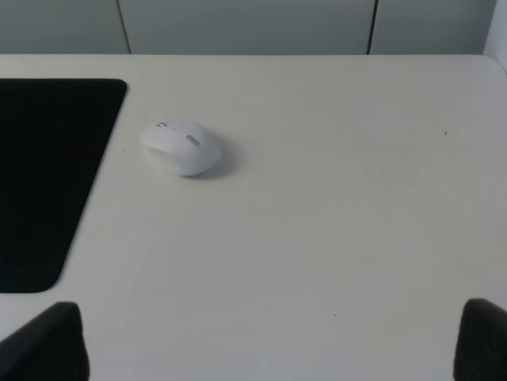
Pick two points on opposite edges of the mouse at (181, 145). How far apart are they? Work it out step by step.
True size ~ 5.2 cm
Edge pixels: (168, 161), (200, 125)
Apparent size = sqrt((200 - 168)**2 + (161 - 125)**2) = 48 px
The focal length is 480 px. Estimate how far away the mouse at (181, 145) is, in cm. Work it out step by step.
Depth = focal length * true size / apparent size = 480 * 5.2 / 48 = 52.0 cm
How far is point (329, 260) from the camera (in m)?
0.443
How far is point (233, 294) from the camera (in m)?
0.420
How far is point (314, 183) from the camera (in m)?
0.504
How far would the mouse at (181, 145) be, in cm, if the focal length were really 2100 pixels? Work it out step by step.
Depth = focal length * true size / apparent size = 2100 * 5.2 / 48 = 227.5 cm
